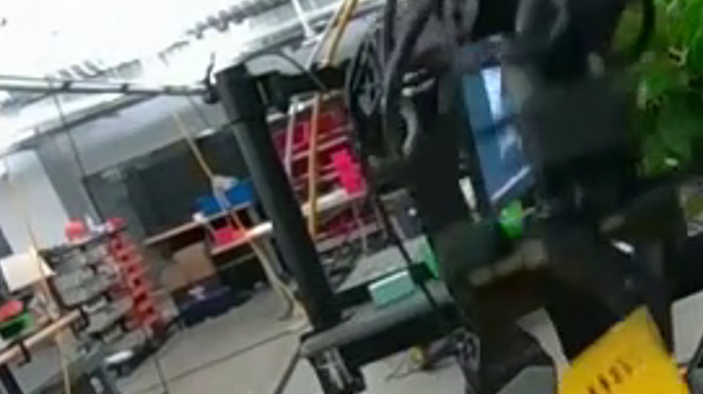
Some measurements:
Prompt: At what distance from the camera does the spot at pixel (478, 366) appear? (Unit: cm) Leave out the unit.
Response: 74

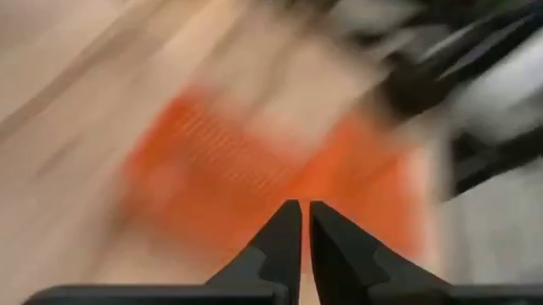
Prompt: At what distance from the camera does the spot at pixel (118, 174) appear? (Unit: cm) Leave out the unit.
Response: 31

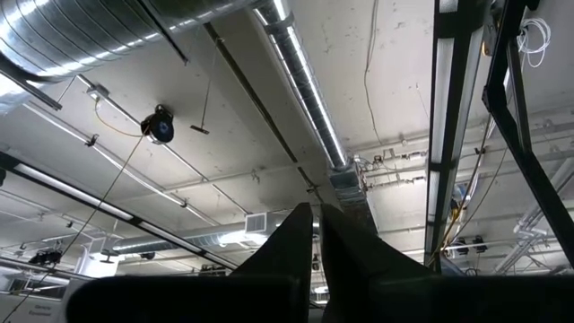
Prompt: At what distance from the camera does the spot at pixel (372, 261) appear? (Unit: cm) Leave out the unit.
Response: 6

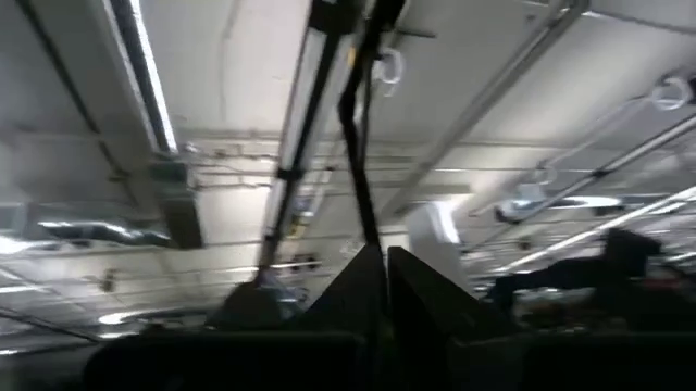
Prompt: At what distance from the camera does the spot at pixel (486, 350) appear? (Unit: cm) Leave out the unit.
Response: 4

